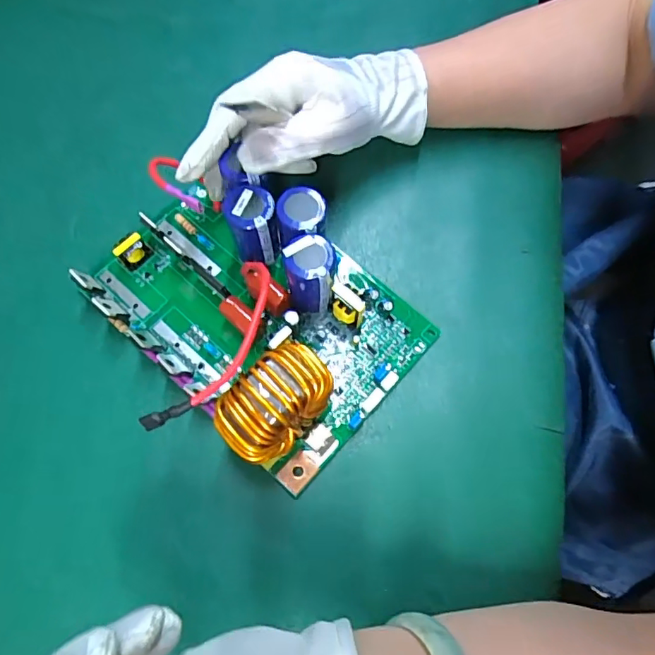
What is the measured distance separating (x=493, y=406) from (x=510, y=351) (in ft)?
0.125

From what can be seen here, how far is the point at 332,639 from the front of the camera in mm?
202

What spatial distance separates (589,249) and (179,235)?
0.322m

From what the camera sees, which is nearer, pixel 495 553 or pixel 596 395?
pixel 495 553

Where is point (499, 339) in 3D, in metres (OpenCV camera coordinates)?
(0.112, 0.008, 0.319)

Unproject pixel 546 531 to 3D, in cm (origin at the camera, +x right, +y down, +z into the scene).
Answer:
(12.7, 11.8, 28.2)

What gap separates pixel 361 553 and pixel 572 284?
0.874 feet

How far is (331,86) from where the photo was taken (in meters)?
0.295

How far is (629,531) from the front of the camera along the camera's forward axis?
38.6 centimetres

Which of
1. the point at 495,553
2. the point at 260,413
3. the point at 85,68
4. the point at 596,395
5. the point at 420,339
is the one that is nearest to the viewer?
the point at 260,413

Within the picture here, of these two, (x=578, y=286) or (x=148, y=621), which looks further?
(x=578, y=286)

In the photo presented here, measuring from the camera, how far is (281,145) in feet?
0.960

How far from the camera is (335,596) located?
27.4 centimetres

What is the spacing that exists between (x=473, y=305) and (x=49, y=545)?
29.6 centimetres

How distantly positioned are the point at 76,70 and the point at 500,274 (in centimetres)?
36.4

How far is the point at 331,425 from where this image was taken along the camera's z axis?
0.301 metres

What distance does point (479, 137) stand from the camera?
0.378 m

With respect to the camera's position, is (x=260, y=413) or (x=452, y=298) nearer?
(x=260, y=413)

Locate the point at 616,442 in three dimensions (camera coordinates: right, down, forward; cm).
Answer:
(20.9, 8.3, 35.3)

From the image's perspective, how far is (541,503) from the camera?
0.289 metres

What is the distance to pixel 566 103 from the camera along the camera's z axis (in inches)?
14.35

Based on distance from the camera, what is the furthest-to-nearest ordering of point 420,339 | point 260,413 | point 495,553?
point 420,339 → point 495,553 → point 260,413

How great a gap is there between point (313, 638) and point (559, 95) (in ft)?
1.239
